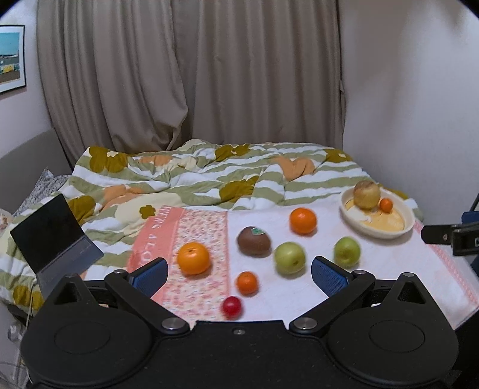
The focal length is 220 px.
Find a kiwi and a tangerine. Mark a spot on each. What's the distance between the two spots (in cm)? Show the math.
Kiwi: at (253, 242), depth: about 39.1 cm
Tangerine: at (193, 255), depth: about 35.6 cm
Gap across the image: about 10.1 cm
Depth gap = 39.1 - 35.6 = 3.5 cm
Straight-line distance = sqrt(gap across the image^2 + depth gap^2) = sqrt(10.1^2 + 3.5^2) = 10.7 cm
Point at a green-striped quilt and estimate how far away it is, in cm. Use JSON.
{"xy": [112, 191], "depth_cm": 91.9}
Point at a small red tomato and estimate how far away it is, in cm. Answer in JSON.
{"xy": [232, 308], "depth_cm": 29.4}
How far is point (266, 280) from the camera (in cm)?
35.6
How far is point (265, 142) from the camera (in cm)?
157.0
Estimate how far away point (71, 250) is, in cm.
68.7
